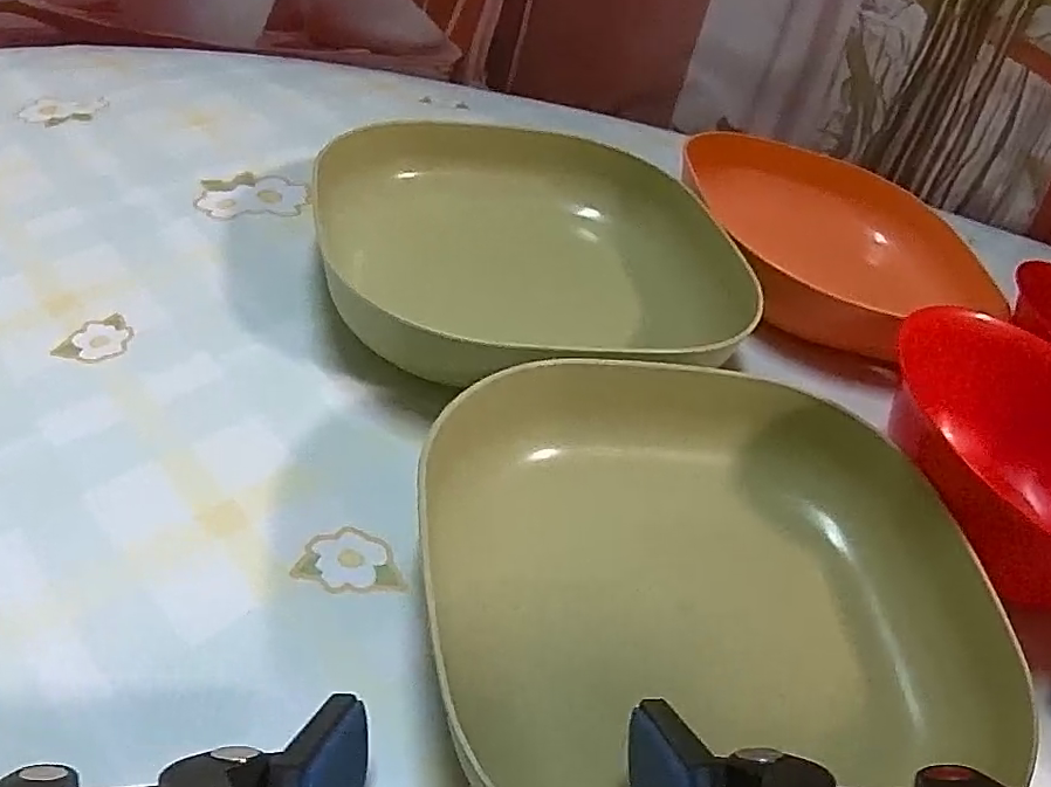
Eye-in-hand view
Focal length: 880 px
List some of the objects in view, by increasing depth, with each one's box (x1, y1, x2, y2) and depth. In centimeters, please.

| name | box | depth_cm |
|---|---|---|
| green plastic bowl | [315, 122, 763, 387] | 31.1 |
| orange plastic bowl | [682, 132, 1008, 363] | 38.0 |

